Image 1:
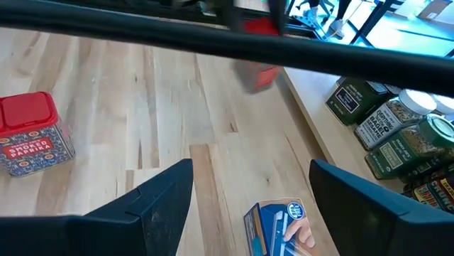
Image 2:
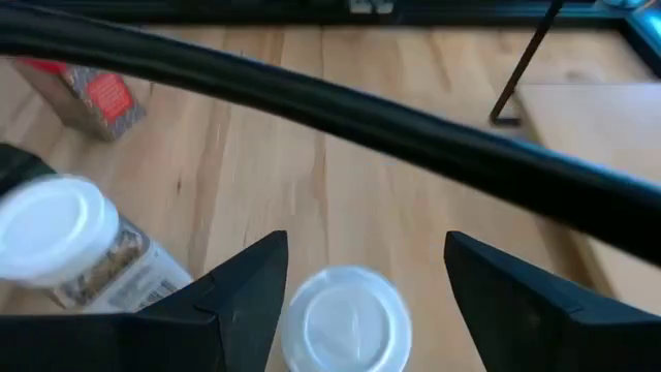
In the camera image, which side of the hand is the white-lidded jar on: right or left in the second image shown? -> Left.
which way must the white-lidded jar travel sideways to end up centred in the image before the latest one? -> Left.
